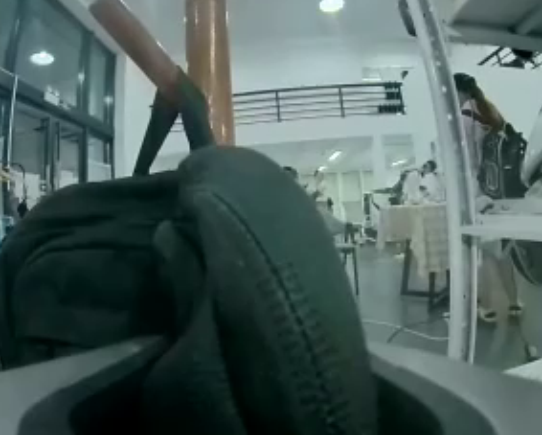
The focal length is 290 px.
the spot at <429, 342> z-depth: 147.3 cm
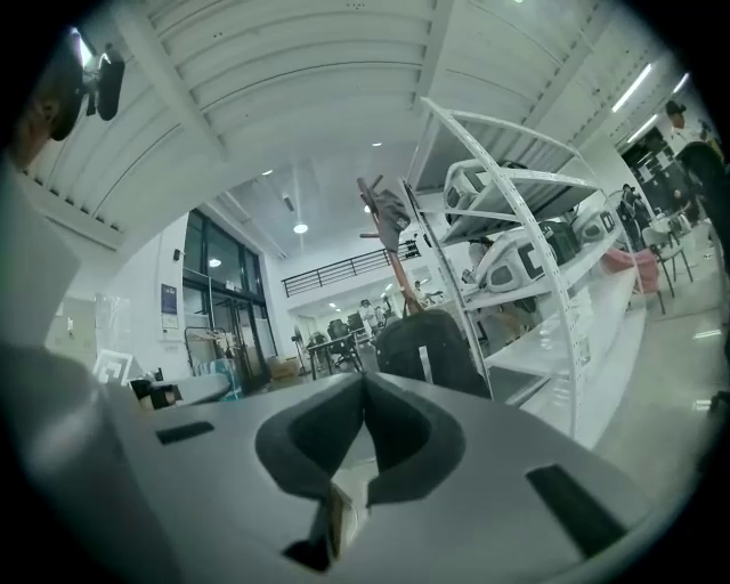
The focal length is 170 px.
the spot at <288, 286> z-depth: 595.5 cm
